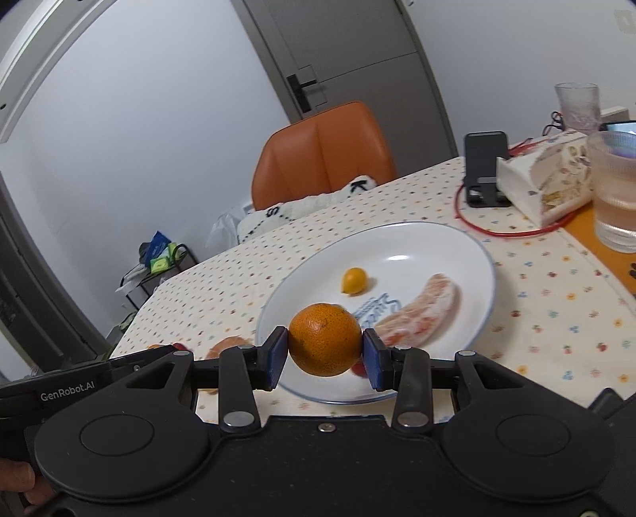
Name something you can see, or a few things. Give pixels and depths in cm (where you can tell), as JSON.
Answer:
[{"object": "tissue pack", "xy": [544, 179], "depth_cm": 22.6}, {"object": "phone stand", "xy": [485, 167], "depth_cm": 33.8}, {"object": "orange", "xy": [324, 344], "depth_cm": 12.7}, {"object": "water glass", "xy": [613, 191]}, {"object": "red cable", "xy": [508, 235]}, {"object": "small yellow kumquat", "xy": [353, 280], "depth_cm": 28.8}]

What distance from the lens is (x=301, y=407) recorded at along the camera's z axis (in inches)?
8.44

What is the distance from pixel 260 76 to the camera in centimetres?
141.7

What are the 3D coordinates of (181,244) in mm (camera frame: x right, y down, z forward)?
(-990, -126, 1851)

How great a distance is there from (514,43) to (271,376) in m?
1.131

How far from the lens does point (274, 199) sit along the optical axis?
894mm

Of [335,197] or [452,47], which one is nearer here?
[335,197]

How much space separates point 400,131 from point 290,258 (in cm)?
146.8

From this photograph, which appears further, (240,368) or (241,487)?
(240,368)

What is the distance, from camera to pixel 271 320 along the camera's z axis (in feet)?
0.887

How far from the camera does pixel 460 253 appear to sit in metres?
0.241

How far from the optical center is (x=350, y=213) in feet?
1.597

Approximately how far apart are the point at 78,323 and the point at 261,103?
2503 millimetres

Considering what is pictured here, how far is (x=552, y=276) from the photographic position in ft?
0.665

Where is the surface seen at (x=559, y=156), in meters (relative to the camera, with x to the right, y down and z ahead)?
(0.235, -0.108, 0.216)

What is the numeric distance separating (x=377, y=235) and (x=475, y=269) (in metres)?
0.120

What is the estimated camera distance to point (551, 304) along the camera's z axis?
0.184 metres

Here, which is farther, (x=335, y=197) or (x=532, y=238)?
(x=335, y=197)
